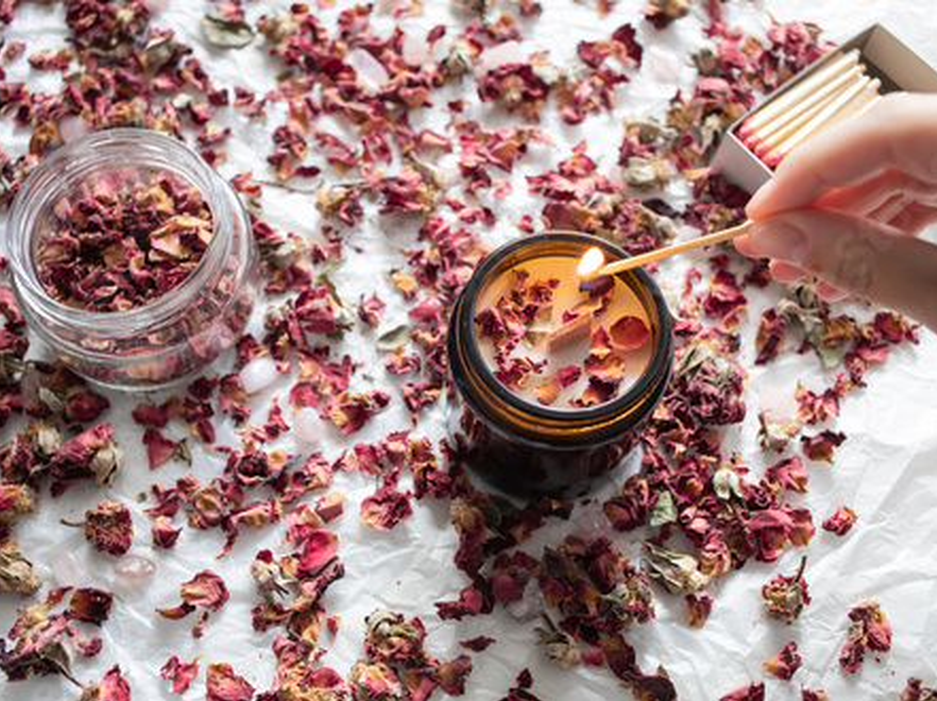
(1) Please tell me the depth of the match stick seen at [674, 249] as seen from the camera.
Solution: Roughly 43.1 centimeters from the viewpoint.
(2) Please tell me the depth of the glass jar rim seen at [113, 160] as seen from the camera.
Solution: Roughly 50.4 centimeters from the viewpoint.
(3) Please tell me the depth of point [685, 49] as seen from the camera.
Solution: Roughly 55.3 centimeters from the viewpoint.
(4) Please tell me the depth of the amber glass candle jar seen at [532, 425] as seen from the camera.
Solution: Roughly 43.5 centimeters from the viewpoint.
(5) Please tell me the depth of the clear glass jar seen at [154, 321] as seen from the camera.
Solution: Roughly 47.0 centimeters from the viewpoint.
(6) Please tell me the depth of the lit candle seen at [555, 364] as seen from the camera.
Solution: Roughly 45.2 centimeters from the viewpoint.
